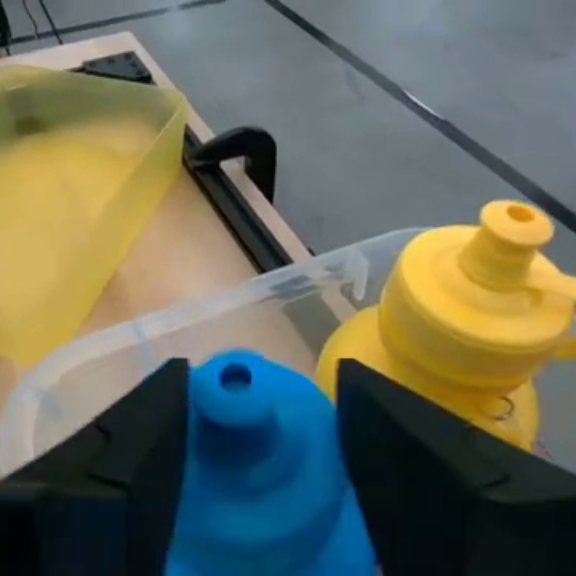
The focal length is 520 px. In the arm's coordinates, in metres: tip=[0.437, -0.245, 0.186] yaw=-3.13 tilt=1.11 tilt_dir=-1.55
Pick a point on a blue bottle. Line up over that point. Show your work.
Blue bottle: pixel (253, 466)
Where the gripper would land: (265, 380)
Offset right in the picture ≈ -0.003 m
Offset up in the picture ≈ -0.019 m
Picture right, in the arm's axes = (cos(yaw), sin(yaw)) = (cos(-3.13), sin(-3.13)) = (-1.000, -0.012)
Picture up, in the arm's axes = (-sin(yaw), cos(yaw)) = (0.012, -1.000)
Move = offset right × picture right + offset up × picture up = -0.003 × (-1.000, -0.012) + (-0.019) × (0.012, -1.000) = (0.003, 0.019) m
Target = tip + move = (0.437, -0.245) + (0.003, 0.019) = (0.440, -0.226) m
Distance to move = √(0.003² + 0.019²) = 0.019 m
Lined up before the move (within 0.02 m)? 0.019 < 0.02, so yes
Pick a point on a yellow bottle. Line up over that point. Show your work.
Yellow bottle: pixel (469, 338)
Where the gripper would land: (265, 380)
Offset right in the picture ≈ 0.051 m
Offset up in the picture ≈ 0.017 m
Picture right, in the arm's axes = (cos(yaw), sin(yaw)) = (cos(-3.13), sin(-3.13)) = (-1.000, -0.012)
Picture up, in the arm's axes = (-sin(yaw), cos(yaw)) = (0.012, -1.000)
Move = offset right × picture right + offset up × picture up = 0.051 × (-1.000, -0.012) + 0.017 × (0.012, -1.000) = (-0.051, -0.018) m
Target = tip + move = (0.437, -0.245) + (-0.051, -0.018) = (0.386, -0.263) m
Distance to move = √((-0.051)² + (-0.018)²) = 0.054 m
Lined up before the move (within 0.02 m)? 0.054 ≥ 0.02, so no
